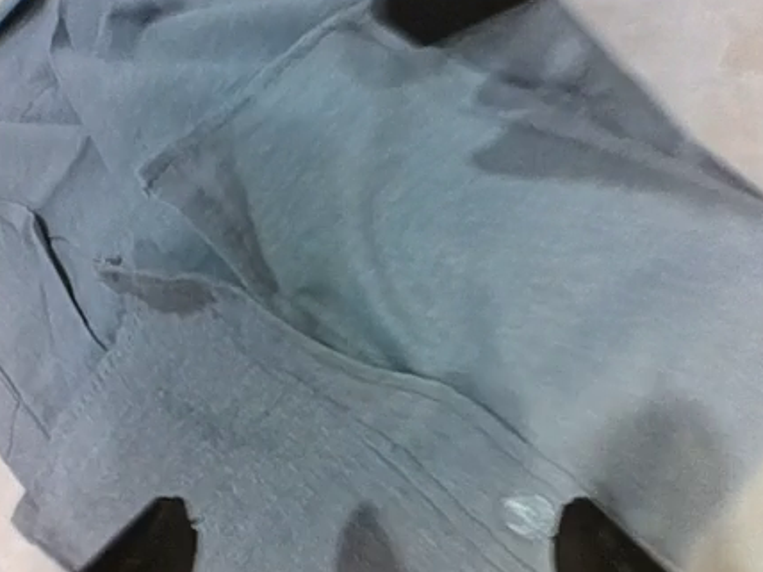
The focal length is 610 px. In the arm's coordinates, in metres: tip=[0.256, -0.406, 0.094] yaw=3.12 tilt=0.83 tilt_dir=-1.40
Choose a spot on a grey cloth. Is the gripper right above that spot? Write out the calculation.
Grey cloth: at (516, 282)
Where the gripper would land: (434, 494)
Gap right in the image ≈ 0.029 m
Gap up in the image ≈ 0.067 m
Image right, in the arm's axes = (cos(yaw), sin(yaw)) = (cos(3.12), sin(3.12)) = (-1.000, 0.022)
Image up, in the arm's axes = (-sin(yaw), cos(yaw)) = (-0.022, -1.000)
Move = gap right × image right + gap up × image up = 0.029 × (-1.000, 0.022) + 0.067 × (-0.022, -1.000) = (-0.030, -0.066) m
Goal = tip + move = (0.256, -0.406) + (-0.030, -0.066) = (0.226, -0.472) m
Length of the move = √((-0.030)² + (-0.066)²) = 0.072 m
Lined up (within 0.02 m)? 0.072 ≥ 0.02, so no
